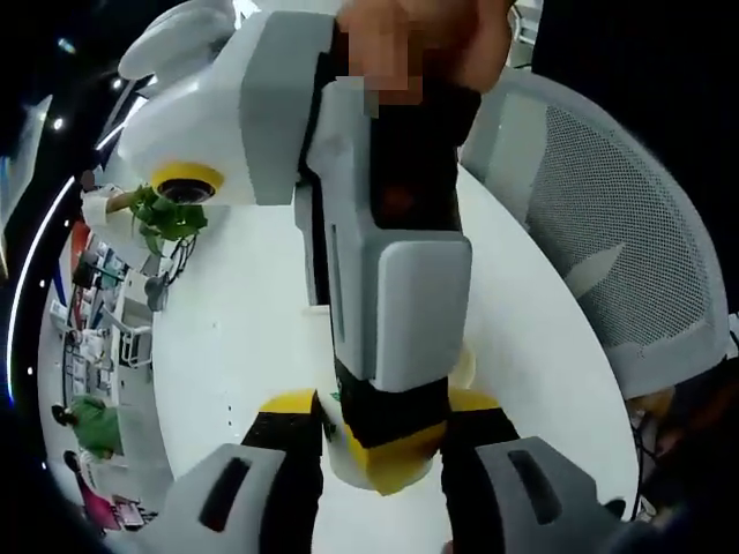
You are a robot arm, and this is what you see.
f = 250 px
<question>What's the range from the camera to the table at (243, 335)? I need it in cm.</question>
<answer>Measured from the camera, the table at (243, 335) is 41.7 cm away.</answer>
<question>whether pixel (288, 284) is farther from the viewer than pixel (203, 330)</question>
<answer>No</answer>
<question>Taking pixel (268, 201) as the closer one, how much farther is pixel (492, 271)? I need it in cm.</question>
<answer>Subtracting the depth of pixel (268, 201) from that of pixel (492, 271) gives 17.5 cm.</answer>
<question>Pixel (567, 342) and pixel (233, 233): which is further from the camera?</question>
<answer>Between pixel (567, 342) and pixel (233, 233), the more distant from the lens is pixel (233, 233).</answer>
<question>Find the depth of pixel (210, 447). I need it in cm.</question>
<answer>From where the picture was taken, pixel (210, 447) is about 36.4 cm away.</answer>
